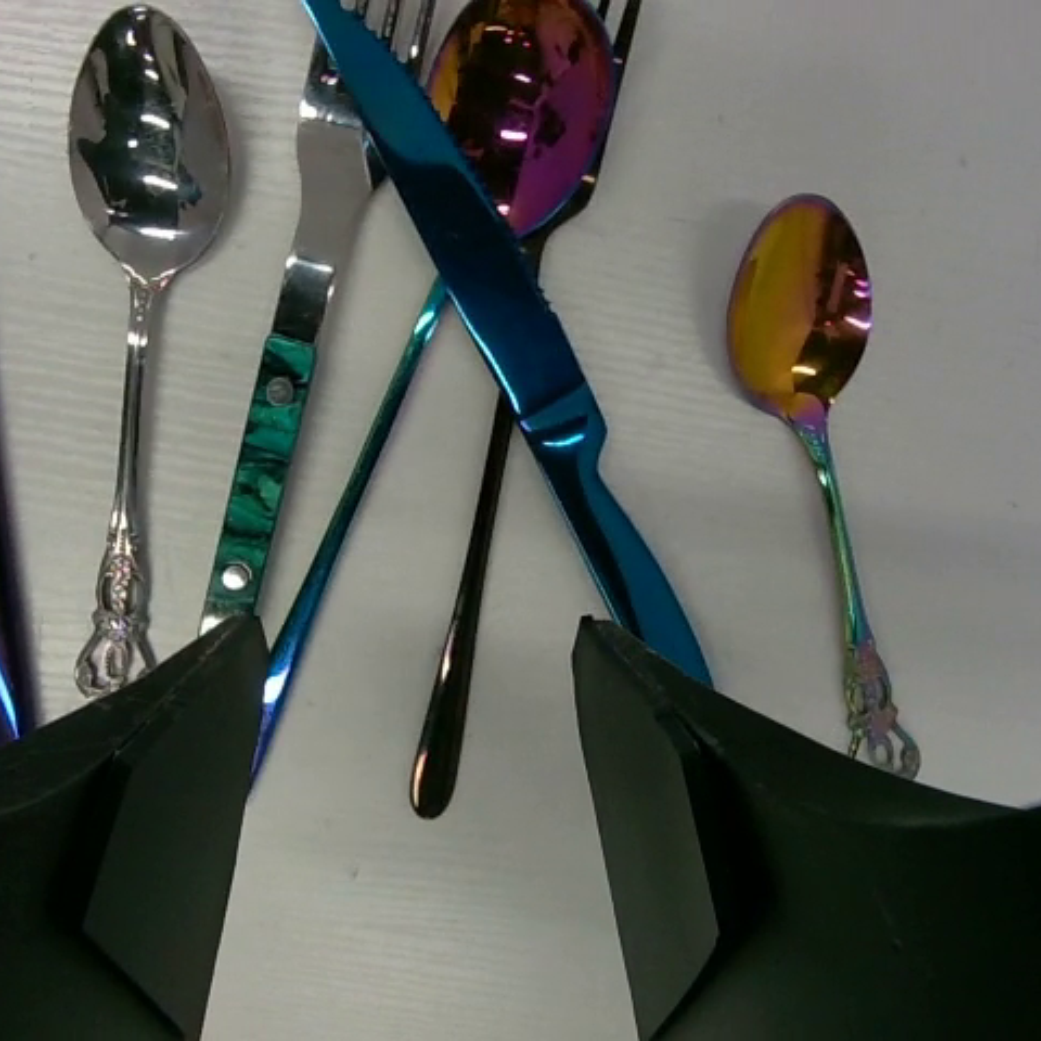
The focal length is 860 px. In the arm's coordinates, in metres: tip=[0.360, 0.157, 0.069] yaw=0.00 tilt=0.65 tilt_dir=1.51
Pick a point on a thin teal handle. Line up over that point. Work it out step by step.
Thin teal handle: pixel (289, 645)
Where the gripper would land: (408, 547)
Gap right in the picture: about -0.031 m
Gap up in the picture: about -0.024 m
Picture right, in the arm's axes = (cos(yaw), sin(yaw)) = (cos(0.00), sin(0.00)) = (1.000, 0.000)
Picture up, in the arm's axes = (-sin(yaw), cos(yaw)) = (0.000, 1.000)
Move = gap right * picture right + gap up * picture up = -0.031 * (1.000, 0.000) + (-0.024) * (0.000, 1.000) = (-0.031, -0.024) m
New position = tip + move = (0.360, 0.157) + (-0.031, -0.024) = (0.329, 0.133) m
Length of the move = sqrt((-0.031)^2 + (-0.024)^2) = 0.039 m
Lined up already (within 0.02 m)? 0.039 >= 0.02, so no
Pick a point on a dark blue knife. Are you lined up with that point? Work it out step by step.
Dark blue knife: pixel (517, 330)
Where the gripper would land: (408, 547)
Gap right in the picture: about 0.025 m
Gap up in the picture: about 0.053 m
Picture right, in the arm's axes = (cos(yaw), sin(yaw)) = (cos(0.00), sin(0.00)) = (1.000, 0.000)
Picture up, in the arm's axes = (-sin(yaw), cos(yaw)) = (0.000, 1.000)
Move = gap right * picture right + gap up * picture up = 0.025 * (1.000, 0.000) + 0.053 * (0.000, 1.000) = (0.025, 0.053) m
New position = tip + move = (0.360, 0.157) + (0.025, 0.053) = (0.385, 0.210) m
Length of the move = sqrt(0.025^2 + 0.053^2) = 0.059 m
Lined up (within 0.02 m)? 0.059 >= 0.02, so no
